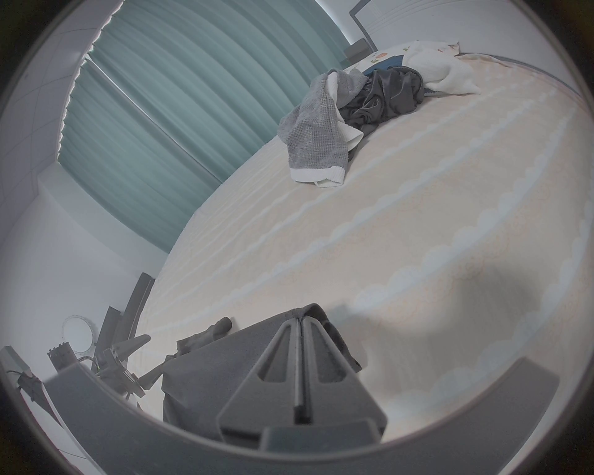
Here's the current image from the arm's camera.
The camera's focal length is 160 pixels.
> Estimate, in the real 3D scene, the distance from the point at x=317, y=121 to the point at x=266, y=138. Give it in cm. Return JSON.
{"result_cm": 134.2}
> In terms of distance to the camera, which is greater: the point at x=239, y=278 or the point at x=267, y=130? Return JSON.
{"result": "point at x=267, y=130"}
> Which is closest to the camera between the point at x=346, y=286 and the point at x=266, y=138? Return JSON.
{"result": "point at x=346, y=286"}
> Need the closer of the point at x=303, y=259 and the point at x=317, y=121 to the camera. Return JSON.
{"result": "point at x=303, y=259"}
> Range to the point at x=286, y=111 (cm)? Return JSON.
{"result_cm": 114.6}
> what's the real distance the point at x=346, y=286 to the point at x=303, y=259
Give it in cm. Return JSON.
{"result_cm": 6.2}
